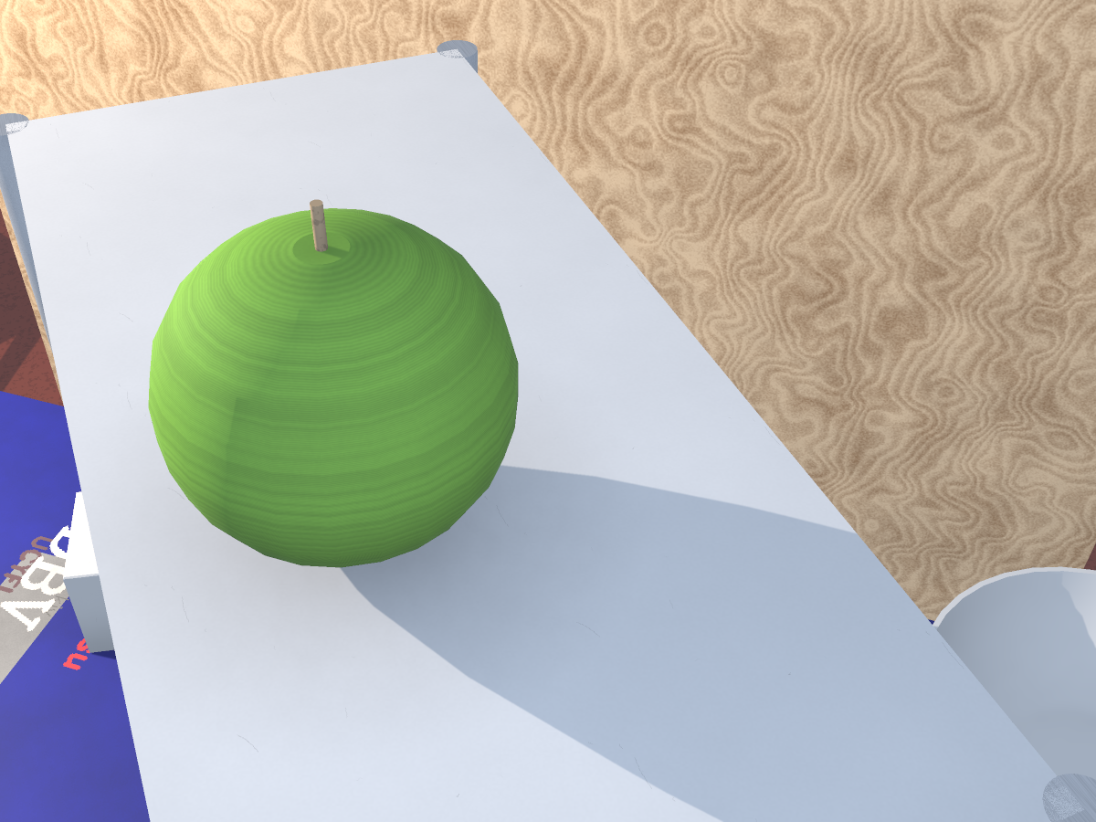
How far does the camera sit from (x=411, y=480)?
23.4 cm

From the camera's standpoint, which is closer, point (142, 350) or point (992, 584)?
point (142, 350)

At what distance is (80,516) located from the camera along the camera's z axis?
2.224ft

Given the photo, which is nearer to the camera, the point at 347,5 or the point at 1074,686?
the point at 1074,686

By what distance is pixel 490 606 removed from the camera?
26.4 cm

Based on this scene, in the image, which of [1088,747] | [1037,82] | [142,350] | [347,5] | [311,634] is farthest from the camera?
[347,5]

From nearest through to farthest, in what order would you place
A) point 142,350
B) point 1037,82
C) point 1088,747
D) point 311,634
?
point 311,634
point 142,350
point 1088,747
point 1037,82

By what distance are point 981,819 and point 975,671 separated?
47.0cm

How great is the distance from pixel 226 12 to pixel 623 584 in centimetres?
84.9

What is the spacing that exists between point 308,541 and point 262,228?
0.06 m

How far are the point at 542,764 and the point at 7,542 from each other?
60.9 centimetres

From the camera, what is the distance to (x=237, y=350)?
0.23 metres

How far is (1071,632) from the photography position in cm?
68.3

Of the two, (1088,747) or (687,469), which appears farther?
(1088,747)

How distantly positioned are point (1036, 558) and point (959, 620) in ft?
1.59

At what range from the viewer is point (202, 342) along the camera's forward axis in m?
0.23

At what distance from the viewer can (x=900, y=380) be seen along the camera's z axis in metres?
1.02

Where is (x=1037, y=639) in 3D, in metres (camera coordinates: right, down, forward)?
(0.272, 0.127, 0.683)

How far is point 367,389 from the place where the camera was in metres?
0.23

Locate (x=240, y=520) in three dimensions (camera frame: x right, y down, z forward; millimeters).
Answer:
(-60, 21, 238)

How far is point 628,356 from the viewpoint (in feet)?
1.08

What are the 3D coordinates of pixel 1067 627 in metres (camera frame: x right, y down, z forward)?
(0.289, 0.120, 0.683)

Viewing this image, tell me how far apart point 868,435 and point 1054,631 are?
1.298 feet
